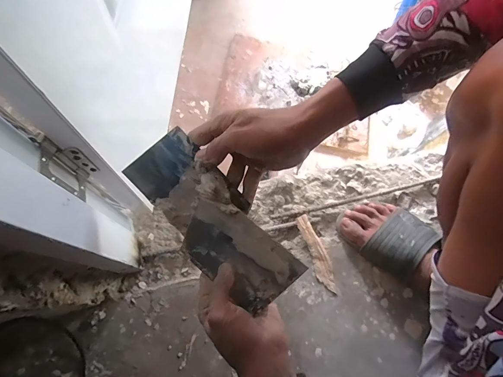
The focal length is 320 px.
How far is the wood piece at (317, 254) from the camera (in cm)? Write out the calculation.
Edges: (304, 214), (333, 293)
Physical size: about 15.6 cm
Size in the image = sqrt((333 - 304)^2 + (293 - 214)^2) = 84 px
Depth = focal length * physical size / size in the image = 320 * 15.6 / 84 = 59.4 cm
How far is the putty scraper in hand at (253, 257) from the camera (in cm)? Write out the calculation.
Edges: (199, 200), (295, 281)
Physical size: about 14.5 cm
Size in the image = sqrt((295 - 199)^2 + (281 - 200)^2) = 126 px
Depth = focal length * physical size / size in the image = 320 * 14.5 / 126 = 36.8 cm
